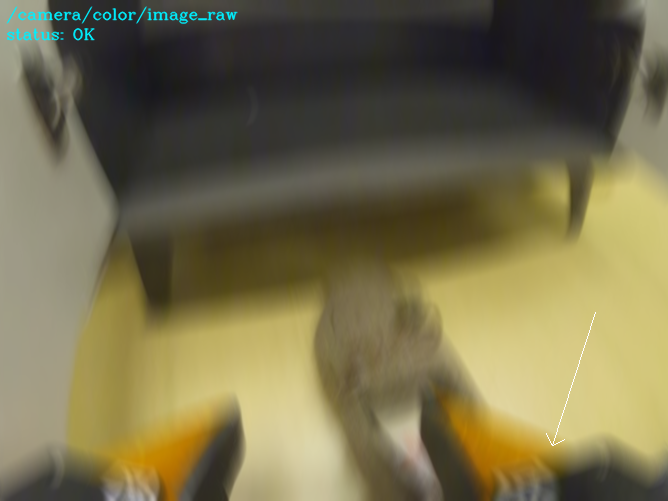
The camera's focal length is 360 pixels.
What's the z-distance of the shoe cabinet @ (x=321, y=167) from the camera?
226 millimetres
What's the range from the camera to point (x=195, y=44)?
293 millimetres
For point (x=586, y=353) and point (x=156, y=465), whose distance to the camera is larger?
point (x=586, y=353)
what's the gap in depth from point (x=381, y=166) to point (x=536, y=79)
111 millimetres
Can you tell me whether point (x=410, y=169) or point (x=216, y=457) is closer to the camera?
point (x=216, y=457)
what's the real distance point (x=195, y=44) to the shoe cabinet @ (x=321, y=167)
240 millimetres
